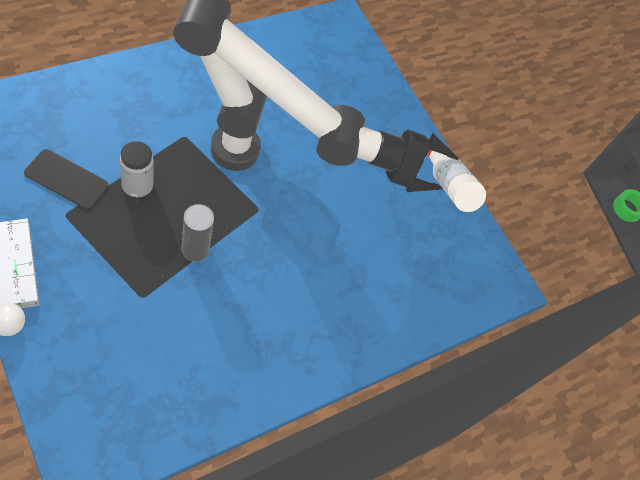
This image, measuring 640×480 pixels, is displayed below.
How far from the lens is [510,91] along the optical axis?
9.239 feet

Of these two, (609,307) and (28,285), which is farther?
(28,285)

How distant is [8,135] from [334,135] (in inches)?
25.68

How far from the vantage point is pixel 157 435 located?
1272mm

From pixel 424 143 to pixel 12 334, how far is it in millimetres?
807

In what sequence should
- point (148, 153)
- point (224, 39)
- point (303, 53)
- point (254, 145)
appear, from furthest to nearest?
point (303, 53)
point (254, 145)
point (148, 153)
point (224, 39)

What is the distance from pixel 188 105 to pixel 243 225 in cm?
30.7

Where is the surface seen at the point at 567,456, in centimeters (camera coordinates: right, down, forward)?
(72.0, 63.0, 218.7)

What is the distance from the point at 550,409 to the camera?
224.6cm

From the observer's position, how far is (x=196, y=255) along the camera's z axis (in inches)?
55.33

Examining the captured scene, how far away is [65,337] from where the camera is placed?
131.8cm

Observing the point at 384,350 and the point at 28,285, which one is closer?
the point at 28,285

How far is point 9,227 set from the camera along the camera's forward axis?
1.366m

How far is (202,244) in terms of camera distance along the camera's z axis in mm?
1371

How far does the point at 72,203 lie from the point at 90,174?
0.226ft

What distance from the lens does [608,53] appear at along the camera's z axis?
3.017 metres

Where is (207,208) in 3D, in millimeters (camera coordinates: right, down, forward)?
(-200, -56, 1338)
